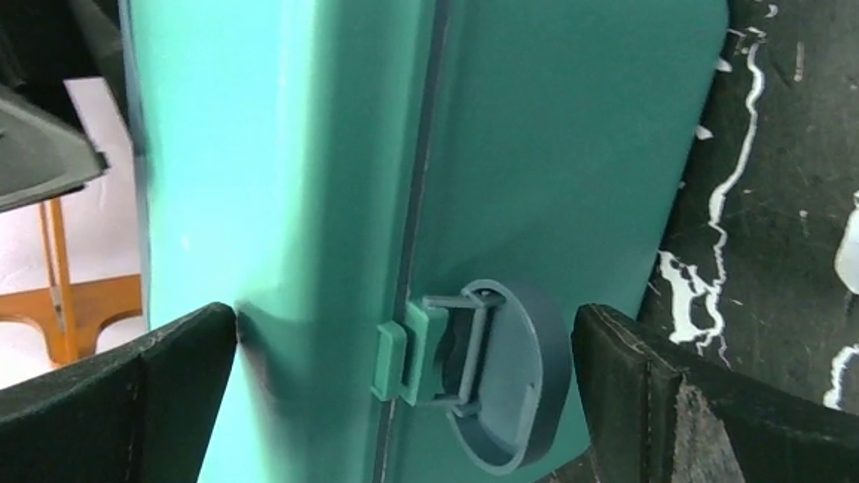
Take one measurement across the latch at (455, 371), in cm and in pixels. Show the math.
Physical span ≈ 4.4 cm
Endpoints: (378, 360), (567, 387)
Span in pixels = √((567 - 378)² + (387 - 360)²) = 191 px
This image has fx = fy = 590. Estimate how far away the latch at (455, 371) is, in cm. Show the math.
Depth = focal length × physical span / span in pixels = 590 × 4.4 / 191 = 13.6 cm
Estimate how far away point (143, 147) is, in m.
0.21
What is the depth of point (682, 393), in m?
0.09
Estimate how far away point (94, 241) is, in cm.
68.0
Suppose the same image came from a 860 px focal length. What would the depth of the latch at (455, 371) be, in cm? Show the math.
Depth = focal length × physical span / span in pixels = 860 × 4.4 / 191 = 19.8 cm
